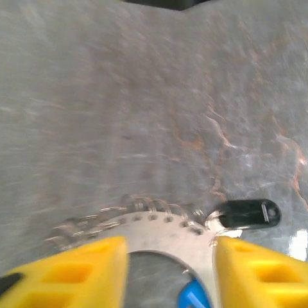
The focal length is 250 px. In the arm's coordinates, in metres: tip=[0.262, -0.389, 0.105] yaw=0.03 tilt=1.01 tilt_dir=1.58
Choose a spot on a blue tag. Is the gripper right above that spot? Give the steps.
Blue tag: pixel (193, 298)
Where the gripper would land: (169, 276)
Gap right in the picture ≈ 0.016 m
Gap up in the picture ≈ -0.013 m
Picture right, in the arm's axes = (cos(yaw), sin(yaw)) = (cos(0.03), sin(0.03)) = (1.000, 0.030)
Picture up, in the arm's axes = (-sin(yaw), cos(yaw)) = (-0.030, 1.000)
Move = gap right * picture right + gap up * picture up = 0.016 * (1.000, 0.030) + (-0.013) * (-0.030, 1.000) = (0.016, -0.013) m
Target = tip + move = (0.262, -0.389) + (0.016, -0.013) = (0.278, -0.402) m
Length of the move = sqrt(0.016^2 + (-0.013)^2) = 0.021 m
Lined up (within 0.02 m)? 0.021 >= 0.02, so no
